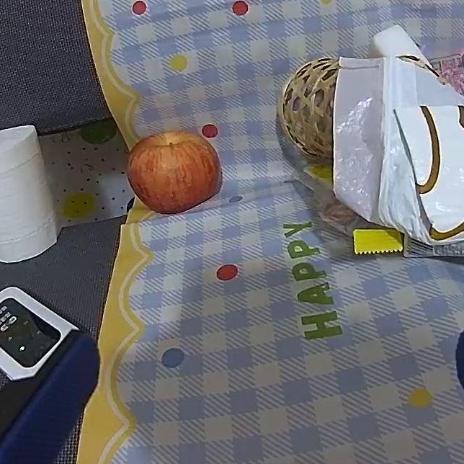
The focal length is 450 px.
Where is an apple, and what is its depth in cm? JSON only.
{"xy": [174, 171], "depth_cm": 36.0}
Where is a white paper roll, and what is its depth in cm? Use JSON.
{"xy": [9, 192], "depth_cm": 32.1}
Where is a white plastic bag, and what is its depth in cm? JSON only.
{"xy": [437, 164], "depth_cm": 21.4}
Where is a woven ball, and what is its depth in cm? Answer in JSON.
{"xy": [308, 104], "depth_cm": 32.3}
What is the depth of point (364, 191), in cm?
22.8
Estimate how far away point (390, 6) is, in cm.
36.1
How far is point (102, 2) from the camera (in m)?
0.318
